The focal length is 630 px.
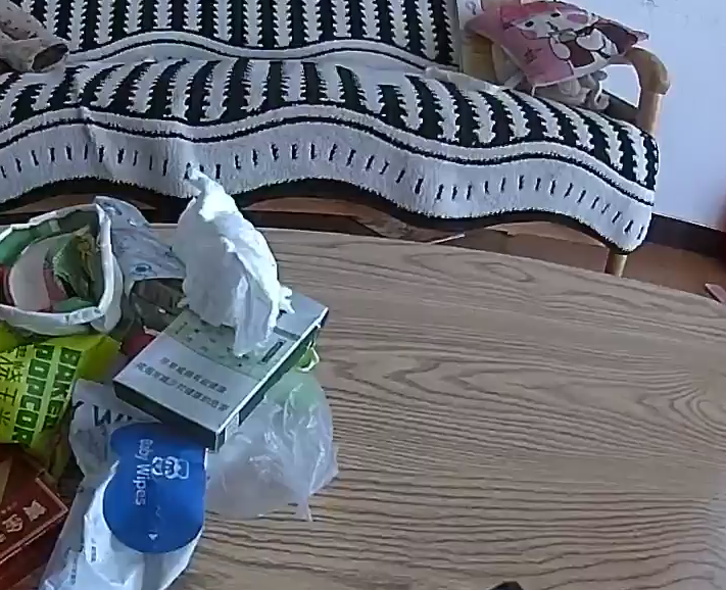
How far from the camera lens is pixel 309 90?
39.97 inches

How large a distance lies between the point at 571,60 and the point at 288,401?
3.769 feet

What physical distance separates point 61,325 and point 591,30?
1.261 m

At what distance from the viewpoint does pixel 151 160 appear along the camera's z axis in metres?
0.953

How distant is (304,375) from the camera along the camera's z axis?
0.906 feet

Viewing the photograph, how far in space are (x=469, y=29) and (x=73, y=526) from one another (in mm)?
1452

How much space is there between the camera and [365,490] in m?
0.301

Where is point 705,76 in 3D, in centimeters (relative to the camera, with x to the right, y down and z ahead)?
(117.7, -78.0, 179.7)

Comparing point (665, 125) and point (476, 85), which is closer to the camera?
point (476, 85)

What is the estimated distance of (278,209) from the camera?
1052mm

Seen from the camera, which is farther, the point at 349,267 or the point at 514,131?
the point at 514,131

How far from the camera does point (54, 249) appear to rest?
0.884 ft

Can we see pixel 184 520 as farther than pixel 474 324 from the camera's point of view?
No

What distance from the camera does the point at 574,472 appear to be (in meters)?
0.338

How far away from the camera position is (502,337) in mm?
451

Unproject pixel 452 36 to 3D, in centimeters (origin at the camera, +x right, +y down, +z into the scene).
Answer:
(24.3, -63.6, 143.8)

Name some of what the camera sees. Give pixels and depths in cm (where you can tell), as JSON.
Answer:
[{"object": "sofa", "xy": [229, 100], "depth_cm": 98.0}, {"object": "clear plastic bag", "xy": [279, 449]}, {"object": "green-and-white paper cup", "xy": [49, 269], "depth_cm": 26.3}, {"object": "round wooden table", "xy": [525, 490], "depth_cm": 31.9}, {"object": "baby wipes pack", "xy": [127, 529], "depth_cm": 20.8}, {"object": "dark flat carton", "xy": [219, 365], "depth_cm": 26.6}]

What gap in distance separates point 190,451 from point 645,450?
28.6cm
